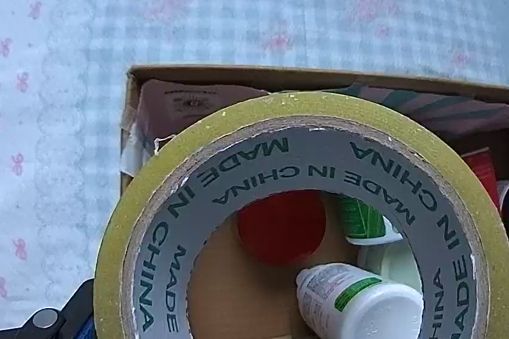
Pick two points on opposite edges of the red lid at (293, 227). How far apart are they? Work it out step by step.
Physical span: about 5.2 cm
Endpoints: (239, 238), (326, 221)
Span in pixels = sqrt((326 - 239)^2 + (238 - 221)^2) = 89 px
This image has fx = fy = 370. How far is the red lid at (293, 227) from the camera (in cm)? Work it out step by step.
Depth = focal length * physical span / span in pixels = 370 * 5.2 / 89 = 21.6 cm
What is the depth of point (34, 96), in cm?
21.8
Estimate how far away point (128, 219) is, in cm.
7.7
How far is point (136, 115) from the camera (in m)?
0.15
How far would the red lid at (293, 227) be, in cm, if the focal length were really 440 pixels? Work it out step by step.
Depth = focal length * physical span / span in pixels = 440 * 5.2 / 89 = 25.7 cm
